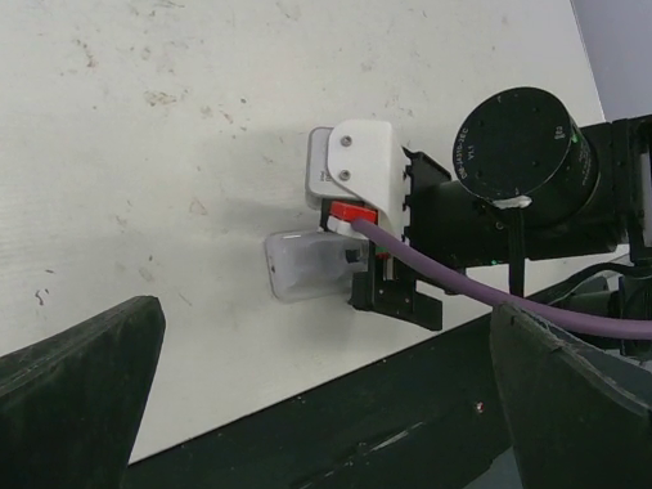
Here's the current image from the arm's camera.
Q: Between pixel column 220, row 23 and pixel column 574, row 90, what's closest to the camera?
A) pixel column 220, row 23 B) pixel column 574, row 90
A: A
Q: Which object has the greater depth, pixel column 59, row 264 or pixel column 648, row 64?
A) pixel column 59, row 264 B) pixel column 648, row 64
A: B
Q: Say which is more distant from the camera: pixel column 473, row 415 or pixel column 217, row 81.
A) pixel column 473, row 415 B) pixel column 217, row 81
A: A
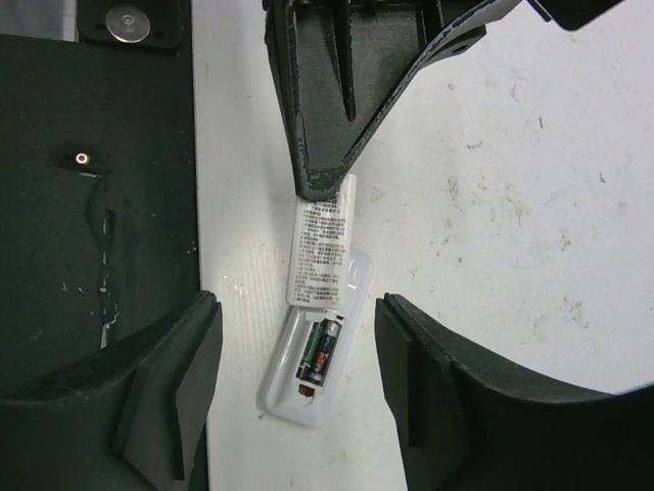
Q: Between pixel column 222, row 219 and pixel column 40, row 257, what's closest to the camera?
A) pixel column 40, row 257 B) pixel column 222, row 219
A: A
Q: Say which is more distant from the camera: pixel column 13, row 266 or pixel column 103, row 69.
A) pixel column 13, row 266 B) pixel column 103, row 69
A: B
